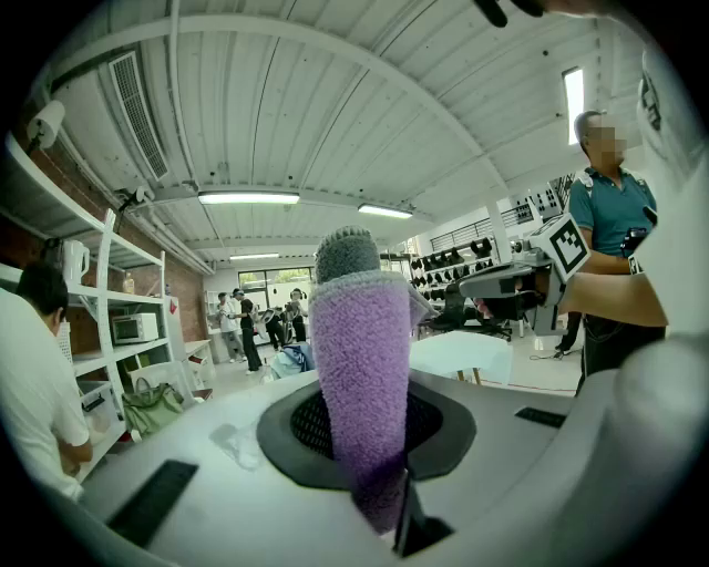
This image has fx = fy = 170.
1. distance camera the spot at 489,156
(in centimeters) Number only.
173.0
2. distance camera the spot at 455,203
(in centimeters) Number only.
343.0
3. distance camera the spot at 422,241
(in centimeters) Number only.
577.0
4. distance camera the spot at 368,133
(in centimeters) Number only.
149.9
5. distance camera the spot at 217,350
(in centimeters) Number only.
347.6
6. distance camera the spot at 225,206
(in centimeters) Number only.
216.3
